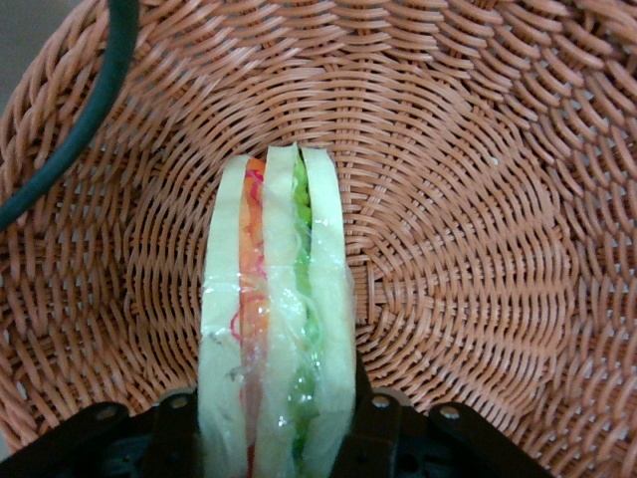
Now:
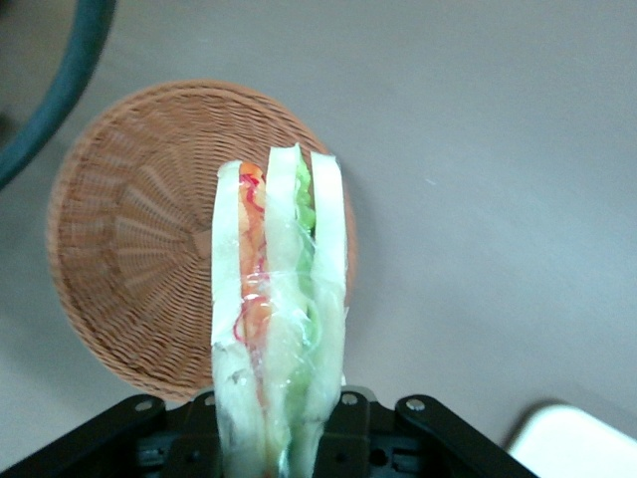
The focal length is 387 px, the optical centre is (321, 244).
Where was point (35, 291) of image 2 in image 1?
out of view
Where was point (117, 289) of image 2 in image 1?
[117, 337]
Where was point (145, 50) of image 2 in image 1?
out of view
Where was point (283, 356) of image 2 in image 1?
moved
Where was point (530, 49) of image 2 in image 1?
out of view
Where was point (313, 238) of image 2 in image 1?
moved
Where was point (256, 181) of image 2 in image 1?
moved
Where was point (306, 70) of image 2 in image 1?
out of view
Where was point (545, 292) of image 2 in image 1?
out of view
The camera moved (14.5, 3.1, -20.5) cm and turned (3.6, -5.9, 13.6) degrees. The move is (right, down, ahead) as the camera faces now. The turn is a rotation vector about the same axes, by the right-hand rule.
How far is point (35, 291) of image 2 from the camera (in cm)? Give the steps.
Match in image 1: out of view, so can't triangulate
Estimated depth: about 43.4 cm
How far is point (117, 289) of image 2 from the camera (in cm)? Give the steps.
Match in image 1: (117, 337)
Lens distortion: small
Corrected for the turn = (117, 337) rotated by (-3.6, 5.9, -13.6) degrees = (191, 398)
Disparity in y = 398 - 289 = 109 px
Pixels from centre = 398 - 244 = 154 px
Depth = (focal length * move down - pixels from centre * move ahead) / disparity = (387 * 3.1 - 154 * (-20.5)) / 109 = (1199.7 - (-3157)) / 109 = 4356.7 / 109 = 40.0 cm
